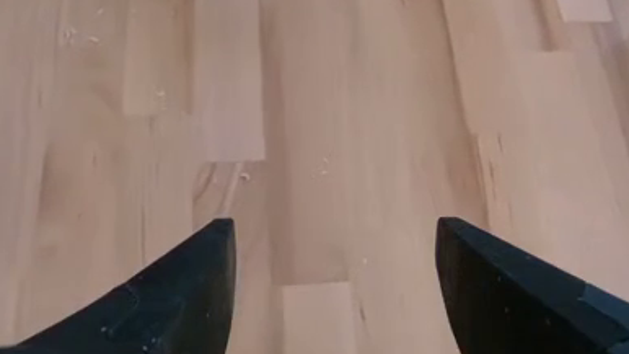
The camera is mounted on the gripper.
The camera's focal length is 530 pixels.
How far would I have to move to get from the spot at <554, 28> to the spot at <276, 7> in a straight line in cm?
21.2
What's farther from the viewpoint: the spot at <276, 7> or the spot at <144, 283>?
spot at <276, 7>
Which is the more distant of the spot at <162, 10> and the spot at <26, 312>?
spot at <162, 10>
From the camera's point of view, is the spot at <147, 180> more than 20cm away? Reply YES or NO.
YES
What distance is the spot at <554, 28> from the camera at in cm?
40.1
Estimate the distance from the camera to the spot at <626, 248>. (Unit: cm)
35.0
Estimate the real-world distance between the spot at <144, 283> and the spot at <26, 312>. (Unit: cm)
26.4
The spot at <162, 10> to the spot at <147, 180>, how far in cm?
12.7
